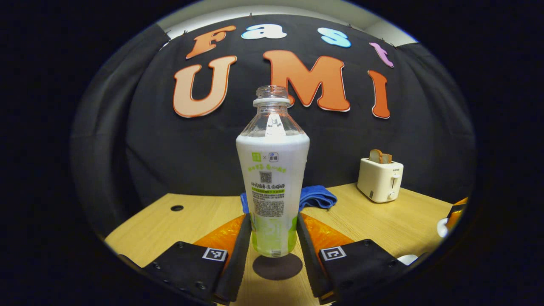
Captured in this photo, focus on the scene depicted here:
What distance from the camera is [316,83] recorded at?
441 millimetres

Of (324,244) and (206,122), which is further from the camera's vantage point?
(206,122)

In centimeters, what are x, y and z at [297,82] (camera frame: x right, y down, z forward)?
(9.8, -31.0, 43.8)

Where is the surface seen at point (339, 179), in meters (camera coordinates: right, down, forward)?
(0.316, 0.131, 0.567)

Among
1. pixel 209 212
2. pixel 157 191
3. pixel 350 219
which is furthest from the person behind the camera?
pixel 157 191

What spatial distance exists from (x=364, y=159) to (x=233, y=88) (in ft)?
2.08

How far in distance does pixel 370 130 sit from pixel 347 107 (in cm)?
19.2

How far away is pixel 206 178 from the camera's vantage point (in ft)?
1.62

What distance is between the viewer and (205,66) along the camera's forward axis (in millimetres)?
435

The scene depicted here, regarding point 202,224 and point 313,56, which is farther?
point 313,56

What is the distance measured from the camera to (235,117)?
45.5 cm

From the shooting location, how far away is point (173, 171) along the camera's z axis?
1.560 ft

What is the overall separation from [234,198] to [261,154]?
48.1 centimetres

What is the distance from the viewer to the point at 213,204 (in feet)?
1.48

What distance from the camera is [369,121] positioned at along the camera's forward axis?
0.50 meters

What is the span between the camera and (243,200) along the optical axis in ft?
1.45

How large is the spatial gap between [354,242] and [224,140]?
482 millimetres

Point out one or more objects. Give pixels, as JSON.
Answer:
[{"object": "wooden table", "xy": [383, 221]}, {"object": "dark round coaster", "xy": [277, 266]}, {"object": "water bottle", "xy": [272, 187]}]
